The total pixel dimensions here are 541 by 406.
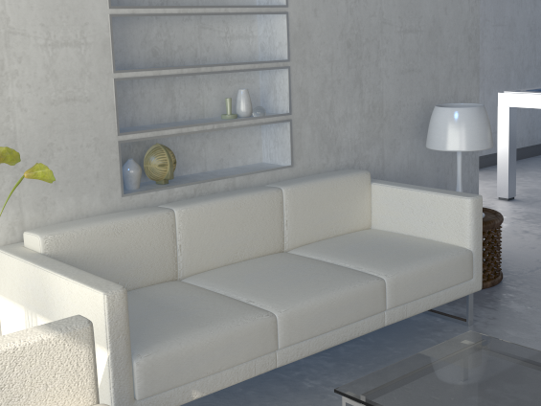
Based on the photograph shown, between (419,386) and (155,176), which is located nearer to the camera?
(419,386)

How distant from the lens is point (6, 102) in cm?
314

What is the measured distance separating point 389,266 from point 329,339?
44 cm

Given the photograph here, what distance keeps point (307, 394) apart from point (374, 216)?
1.20 m

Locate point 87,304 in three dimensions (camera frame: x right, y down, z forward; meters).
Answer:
(-0.56, 0.31, 2.64)

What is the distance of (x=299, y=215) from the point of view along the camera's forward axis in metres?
3.83

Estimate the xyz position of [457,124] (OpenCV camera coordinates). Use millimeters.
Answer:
(935, -390, 4195)

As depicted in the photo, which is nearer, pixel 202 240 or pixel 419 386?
pixel 419 386

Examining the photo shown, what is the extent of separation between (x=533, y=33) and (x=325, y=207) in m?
5.06

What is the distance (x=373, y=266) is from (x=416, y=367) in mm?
641

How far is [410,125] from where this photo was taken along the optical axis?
461 cm

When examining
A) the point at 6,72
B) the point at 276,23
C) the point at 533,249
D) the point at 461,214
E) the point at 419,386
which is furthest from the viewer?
the point at 533,249

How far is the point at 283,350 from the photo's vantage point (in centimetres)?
306

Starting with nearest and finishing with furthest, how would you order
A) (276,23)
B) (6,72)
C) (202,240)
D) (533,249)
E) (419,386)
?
(419,386) → (6,72) → (202,240) → (276,23) → (533,249)

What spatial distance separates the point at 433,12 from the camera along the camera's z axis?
4607mm

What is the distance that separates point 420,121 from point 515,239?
1138 millimetres

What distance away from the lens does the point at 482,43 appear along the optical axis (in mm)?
7584

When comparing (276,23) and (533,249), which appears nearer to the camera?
(276,23)

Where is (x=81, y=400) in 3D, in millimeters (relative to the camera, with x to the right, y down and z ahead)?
(-502, 527, 2323)

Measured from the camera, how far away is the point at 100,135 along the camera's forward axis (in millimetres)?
3403

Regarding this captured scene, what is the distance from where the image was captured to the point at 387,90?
14.6ft

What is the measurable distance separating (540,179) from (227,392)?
471cm

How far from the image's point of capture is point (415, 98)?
4.60 metres
